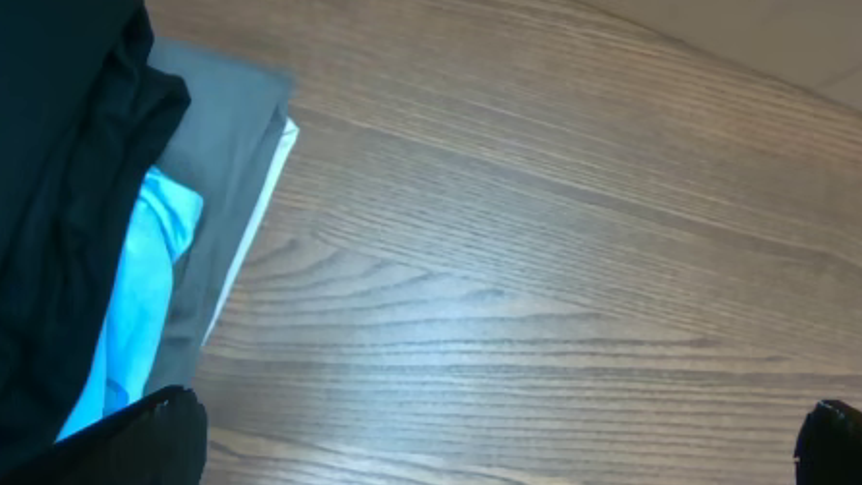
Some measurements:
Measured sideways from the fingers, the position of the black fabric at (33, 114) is 17.8 cm left.
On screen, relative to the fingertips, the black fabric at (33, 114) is higher.
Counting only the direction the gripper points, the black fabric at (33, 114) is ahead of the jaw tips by 15.3 cm.
